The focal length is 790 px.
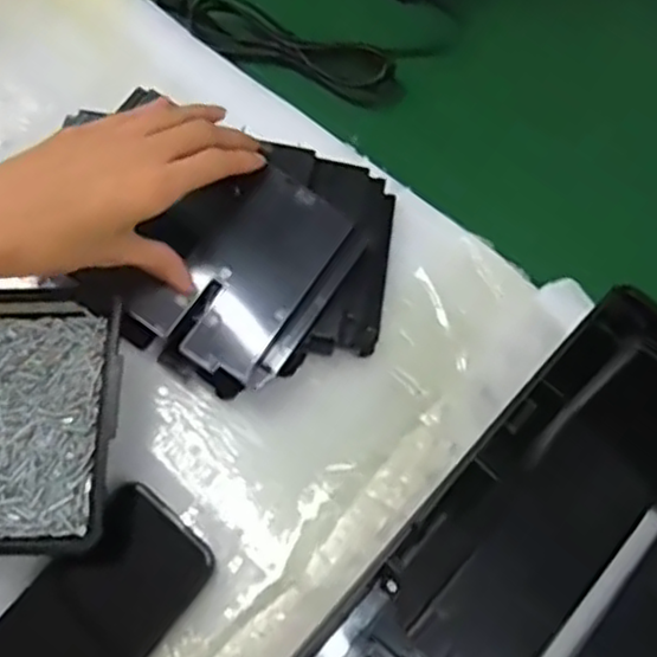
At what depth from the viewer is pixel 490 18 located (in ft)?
2.272

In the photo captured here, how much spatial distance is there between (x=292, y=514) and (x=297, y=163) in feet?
0.708

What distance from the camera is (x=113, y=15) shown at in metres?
0.623

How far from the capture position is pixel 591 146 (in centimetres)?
72.5

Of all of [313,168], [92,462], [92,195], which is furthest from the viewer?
[313,168]

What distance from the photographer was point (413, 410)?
0.504 meters

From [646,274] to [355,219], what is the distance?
0.355 m

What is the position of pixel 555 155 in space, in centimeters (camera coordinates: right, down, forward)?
(21.6, -16.4, 73.5)

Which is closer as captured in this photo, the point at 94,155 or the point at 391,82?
the point at 94,155

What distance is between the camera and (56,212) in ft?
1.291

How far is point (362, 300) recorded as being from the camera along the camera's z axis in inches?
20.00

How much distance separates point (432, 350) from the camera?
523 millimetres

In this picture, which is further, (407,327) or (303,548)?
(407,327)

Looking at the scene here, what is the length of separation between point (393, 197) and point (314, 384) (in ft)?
0.470

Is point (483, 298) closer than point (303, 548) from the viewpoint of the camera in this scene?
No

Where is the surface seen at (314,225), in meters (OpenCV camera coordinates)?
(-0.009, -0.066, 0.497)

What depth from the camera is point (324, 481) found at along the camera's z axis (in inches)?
19.30

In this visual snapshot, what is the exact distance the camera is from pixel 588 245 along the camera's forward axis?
2.439 ft

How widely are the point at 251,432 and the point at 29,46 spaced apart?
1.205 ft

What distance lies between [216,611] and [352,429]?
0.125m

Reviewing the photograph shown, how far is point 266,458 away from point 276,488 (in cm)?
1.9

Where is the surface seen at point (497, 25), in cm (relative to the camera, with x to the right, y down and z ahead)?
(15.6, -27.8, 69.5)

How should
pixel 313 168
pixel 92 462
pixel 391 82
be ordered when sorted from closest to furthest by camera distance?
1. pixel 92 462
2. pixel 313 168
3. pixel 391 82
